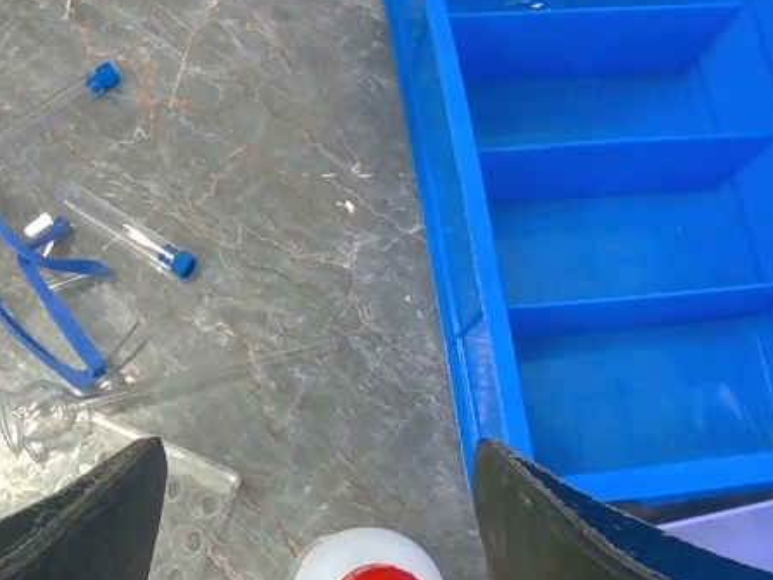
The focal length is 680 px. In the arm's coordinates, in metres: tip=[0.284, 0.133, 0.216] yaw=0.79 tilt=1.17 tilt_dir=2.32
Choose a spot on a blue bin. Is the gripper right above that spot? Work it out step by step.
Blue bin: at (649, 213)
Spot straight below the gripper: (285, 524)
Error right in the picture ≈ 0.212 m
Error up in the picture ≈ 0.178 m
Picture right, in the arm's axes = (cos(yaw), sin(yaw)) = (cos(0.79), sin(0.79)) = (0.704, 0.710)
Picture up, in the arm's axes = (-sin(yaw), cos(yaw)) = (-0.710, 0.704)
Move = error right × picture right + error up × picture up = 0.212 × (0.704, 0.710) + 0.178 × (-0.710, 0.704) = (0.023, 0.276) m
New position = tip + move = (0.284, 0.133) + (0.023, 0.276) = (0.307, 0.409) m
Distance to move = √(0.023² + 0.276²) = 0.277 m
Lined up (within 0.02 m)? 0.277 ≥ 0.02, so no
